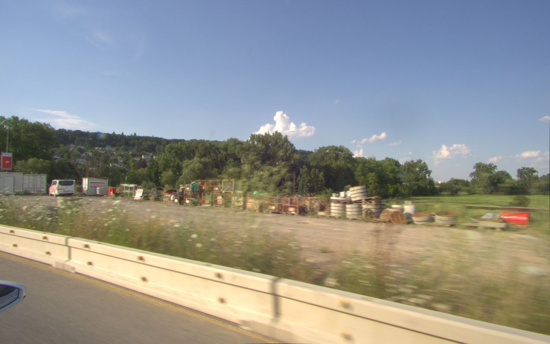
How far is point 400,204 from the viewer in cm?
1606

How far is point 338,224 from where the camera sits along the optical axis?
11547 millimetres

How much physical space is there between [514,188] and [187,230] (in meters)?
8.93

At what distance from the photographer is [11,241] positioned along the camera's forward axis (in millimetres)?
5807

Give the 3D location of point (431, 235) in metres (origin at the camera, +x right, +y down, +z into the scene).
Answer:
(4.94, 1.77, 8.88)

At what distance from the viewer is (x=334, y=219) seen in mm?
13642

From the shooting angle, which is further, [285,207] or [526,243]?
[285,207]

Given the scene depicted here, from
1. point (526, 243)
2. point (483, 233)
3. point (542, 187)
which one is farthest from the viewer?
point (483, 233)

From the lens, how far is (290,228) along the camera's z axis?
406 inches

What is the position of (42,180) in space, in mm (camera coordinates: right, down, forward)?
(-31339, 362, 37868)

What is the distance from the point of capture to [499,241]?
806 centimetres

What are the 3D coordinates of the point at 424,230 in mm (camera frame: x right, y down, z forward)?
(5452, 1842, 10240)

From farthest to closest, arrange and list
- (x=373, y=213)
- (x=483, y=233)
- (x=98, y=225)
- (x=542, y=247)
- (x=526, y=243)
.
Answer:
1. (x=373, y=213)
2. (x=483, y=233)
3. (x=526, y=243)
4. (x=542, y=247)
5. (x=98, y=225)

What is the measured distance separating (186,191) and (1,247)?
1672 cm

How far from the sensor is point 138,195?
30.0 m

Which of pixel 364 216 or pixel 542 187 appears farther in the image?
pixel 364 216

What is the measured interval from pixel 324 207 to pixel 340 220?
3.72 metres

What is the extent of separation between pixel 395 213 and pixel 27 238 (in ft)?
40.7

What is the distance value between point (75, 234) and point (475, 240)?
402 inches

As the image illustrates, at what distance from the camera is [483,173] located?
10.5 feet

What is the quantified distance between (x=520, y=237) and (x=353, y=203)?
772cm

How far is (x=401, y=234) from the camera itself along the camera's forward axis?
922 centimetres

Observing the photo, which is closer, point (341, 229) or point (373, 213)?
point (341, 229)
